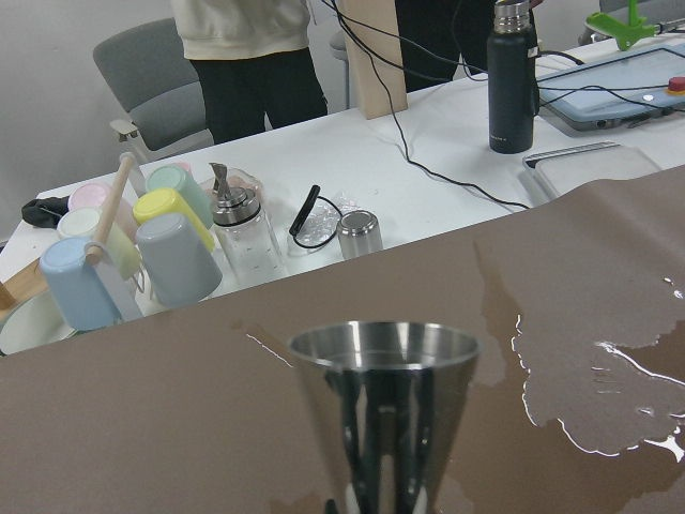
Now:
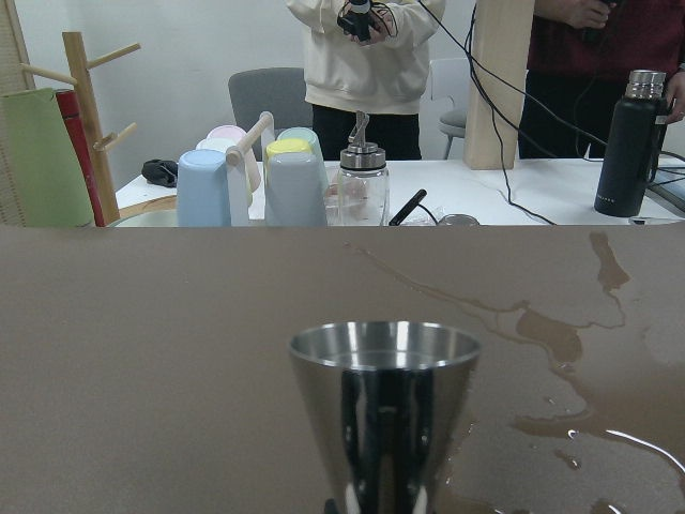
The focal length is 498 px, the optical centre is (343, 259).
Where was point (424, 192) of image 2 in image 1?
[317, 187]
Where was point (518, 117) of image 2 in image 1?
[399, 56]
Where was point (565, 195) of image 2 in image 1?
[461, 135]
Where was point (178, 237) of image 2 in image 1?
[64, 357]
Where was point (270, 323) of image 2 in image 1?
[171, 474]
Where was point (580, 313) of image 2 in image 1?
hidden
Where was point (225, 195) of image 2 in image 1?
[102, 285]
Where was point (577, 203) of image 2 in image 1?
[473, 145]
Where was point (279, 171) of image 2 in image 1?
[152, 249]
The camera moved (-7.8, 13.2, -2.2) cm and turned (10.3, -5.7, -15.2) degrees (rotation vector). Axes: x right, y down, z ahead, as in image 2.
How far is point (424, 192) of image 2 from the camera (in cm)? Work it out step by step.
Same point in image 1: (317, 187)
Lens distortion: small
Corrected for the turn = (317, 187) rotated by (-10.3, 5.7, 15.2) degrees = (374, 278)
Shift in y = 278 − 192 = 86 px
Pixels from centre = 278 − 259 = 19 px
Depth = (focal length × move down − pixels from centre × move ahead) ÷ shift = (498 × 13.2 − 19 × (-2.2)) ÷ 86 = (6573.6 − (-41.8)) ÷ 86 = 6615.4 ÷ 86 = 76.9 cm
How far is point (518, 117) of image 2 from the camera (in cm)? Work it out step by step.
Same point in image 1: (399, 56)
Lens distortion: small
Corrected for the turn = (399, 56) rotated by (-10.3, 5.7, 15.2) degrees = (484, 177)
Shift in y = 177 − 117 = 60 px
Pixels from centre = 177 − 259 = -82 px
Depth = (focal length × move down − pixels from centre × move ahead) ÷ shift = (498 × 13.2 − (-82) × (-2.2)) ÷ 60 = (6573.6 − 180.4) ÷ 60 = 6393.2 ÷ 60 = 106.6 cm
